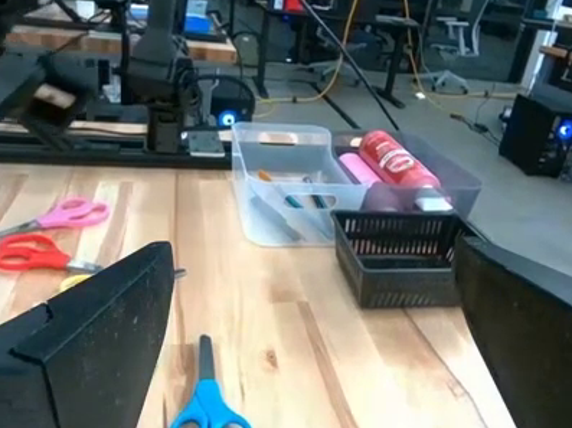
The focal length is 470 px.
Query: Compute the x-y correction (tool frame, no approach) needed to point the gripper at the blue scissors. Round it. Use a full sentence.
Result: For a straight-on approach to the blue scissors, shift the end effector 6 centimeters to the left and 20 centimeters down.
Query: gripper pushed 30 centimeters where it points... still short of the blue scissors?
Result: no
